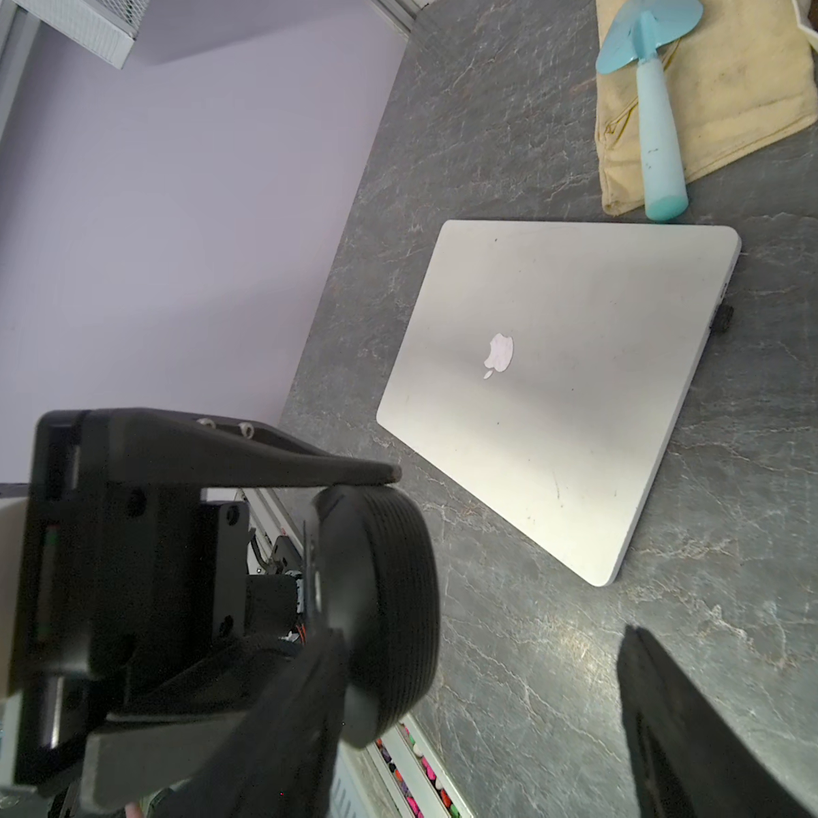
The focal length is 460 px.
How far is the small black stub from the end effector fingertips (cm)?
~23.8 cm
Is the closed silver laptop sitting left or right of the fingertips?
Right
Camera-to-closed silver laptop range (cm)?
~33.1 cm
